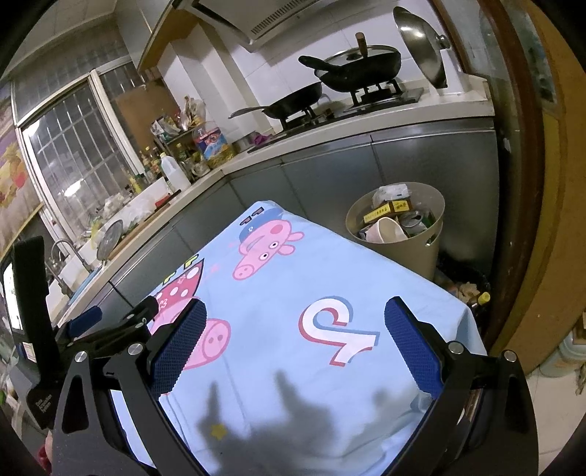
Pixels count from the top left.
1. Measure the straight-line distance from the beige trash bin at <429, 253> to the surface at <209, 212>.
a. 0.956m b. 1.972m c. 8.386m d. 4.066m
a
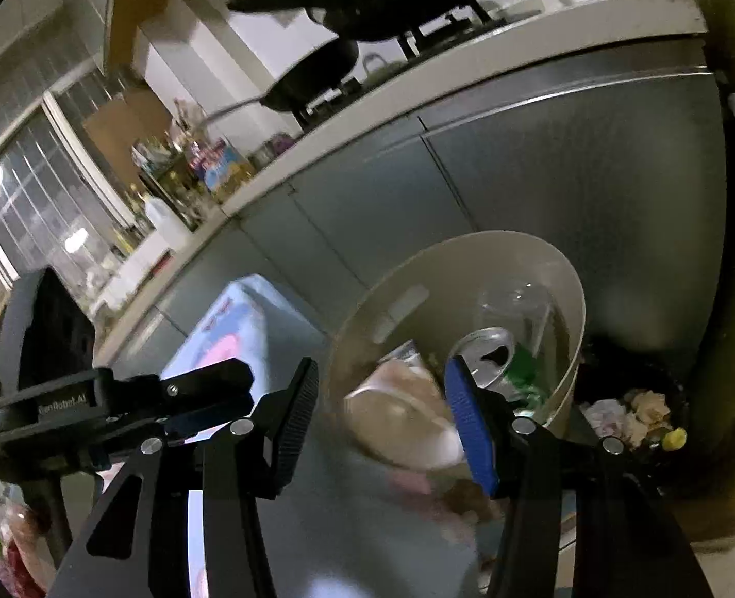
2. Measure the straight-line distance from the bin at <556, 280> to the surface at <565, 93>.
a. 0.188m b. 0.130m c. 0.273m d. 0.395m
a
